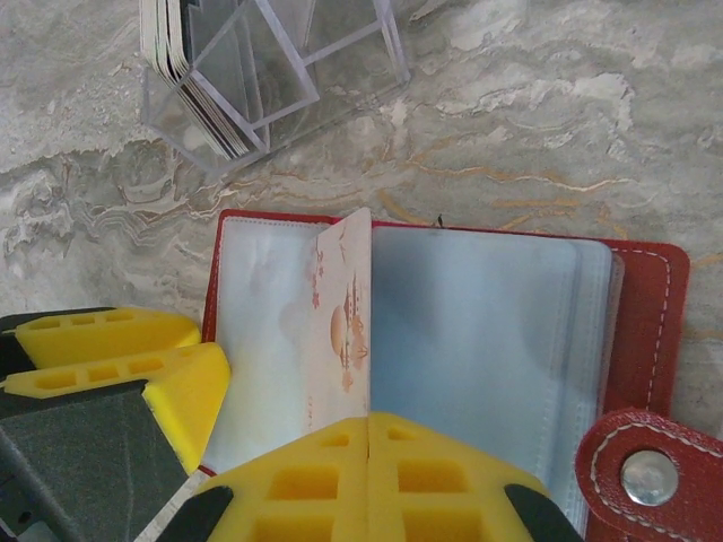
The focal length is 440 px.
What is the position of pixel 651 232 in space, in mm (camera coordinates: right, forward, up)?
(69, 104, 9)

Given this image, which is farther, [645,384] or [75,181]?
[75,181]

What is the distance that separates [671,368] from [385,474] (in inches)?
2.86

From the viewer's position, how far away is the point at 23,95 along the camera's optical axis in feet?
1.104

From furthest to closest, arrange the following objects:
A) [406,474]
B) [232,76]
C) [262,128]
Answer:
1. [262,128]
2. [232,76]
3. [406,474]

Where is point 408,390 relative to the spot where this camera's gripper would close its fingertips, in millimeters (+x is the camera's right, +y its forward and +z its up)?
(11, 26, 3)

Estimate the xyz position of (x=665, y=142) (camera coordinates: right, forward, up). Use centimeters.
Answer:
(7.3, 10.5, 3.1)

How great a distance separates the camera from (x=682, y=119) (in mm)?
103

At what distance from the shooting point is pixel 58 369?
13.0 centimetres

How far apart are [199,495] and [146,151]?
0.213m

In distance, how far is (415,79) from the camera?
0.146 meters

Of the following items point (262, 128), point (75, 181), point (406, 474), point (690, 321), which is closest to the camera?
point (406, 474)

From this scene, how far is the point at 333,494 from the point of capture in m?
0.072

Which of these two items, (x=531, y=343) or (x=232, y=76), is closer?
(x=531, y=343)

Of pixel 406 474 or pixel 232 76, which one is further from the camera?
pixel 232 76

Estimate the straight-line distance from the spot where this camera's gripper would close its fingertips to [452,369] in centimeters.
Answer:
3.1

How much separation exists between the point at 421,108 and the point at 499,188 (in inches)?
1.53

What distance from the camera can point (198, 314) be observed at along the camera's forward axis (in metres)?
0.192

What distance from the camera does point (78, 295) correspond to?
252 millimetres

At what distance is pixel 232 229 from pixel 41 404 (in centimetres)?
8.4

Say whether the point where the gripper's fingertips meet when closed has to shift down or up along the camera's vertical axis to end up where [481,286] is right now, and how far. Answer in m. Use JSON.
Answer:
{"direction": "up", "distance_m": 0.032}

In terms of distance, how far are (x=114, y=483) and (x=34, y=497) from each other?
0.059 ft

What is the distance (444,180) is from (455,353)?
0.178ft

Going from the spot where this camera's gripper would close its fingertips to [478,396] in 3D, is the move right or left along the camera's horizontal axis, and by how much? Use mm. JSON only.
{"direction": "right", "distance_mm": 27}

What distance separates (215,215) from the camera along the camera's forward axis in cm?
19.4

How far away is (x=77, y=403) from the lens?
0.373 ft

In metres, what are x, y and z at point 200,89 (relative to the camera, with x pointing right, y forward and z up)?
(-0.051, 0.137, 0.057)
